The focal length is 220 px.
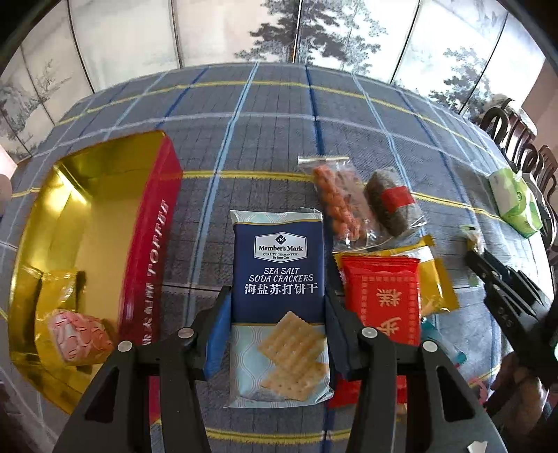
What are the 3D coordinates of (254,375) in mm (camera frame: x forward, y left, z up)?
(92, 12, -70)

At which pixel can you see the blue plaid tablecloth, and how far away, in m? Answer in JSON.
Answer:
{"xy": [244, 122], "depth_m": 0.233}

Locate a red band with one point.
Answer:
[389,204]

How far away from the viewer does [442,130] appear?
0.969 feet

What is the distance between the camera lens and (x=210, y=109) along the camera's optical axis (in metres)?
0.247

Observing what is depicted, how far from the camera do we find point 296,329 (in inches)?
4.04

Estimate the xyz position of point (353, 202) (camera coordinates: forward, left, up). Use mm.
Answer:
(163, -60, 28)

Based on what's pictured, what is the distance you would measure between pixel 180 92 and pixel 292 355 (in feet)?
1.276

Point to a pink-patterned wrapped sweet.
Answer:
(78, 333)

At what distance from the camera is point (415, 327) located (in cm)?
11.4

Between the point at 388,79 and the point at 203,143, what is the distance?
1.030 metres

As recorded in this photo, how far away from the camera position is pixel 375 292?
129 millimetres

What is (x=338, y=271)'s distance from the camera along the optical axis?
15.8 cm

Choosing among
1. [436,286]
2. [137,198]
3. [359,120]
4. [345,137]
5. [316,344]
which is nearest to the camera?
[316,344]

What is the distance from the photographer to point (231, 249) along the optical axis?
0.531 ft

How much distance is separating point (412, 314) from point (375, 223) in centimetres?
7.6

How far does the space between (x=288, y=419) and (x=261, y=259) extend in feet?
0.374

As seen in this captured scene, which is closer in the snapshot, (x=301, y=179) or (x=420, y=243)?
(x=420, y=243)

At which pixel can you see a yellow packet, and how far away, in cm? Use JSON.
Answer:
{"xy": [436, 279], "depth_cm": 13.9}

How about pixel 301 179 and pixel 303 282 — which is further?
pixel 301 179

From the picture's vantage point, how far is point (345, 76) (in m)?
0.341
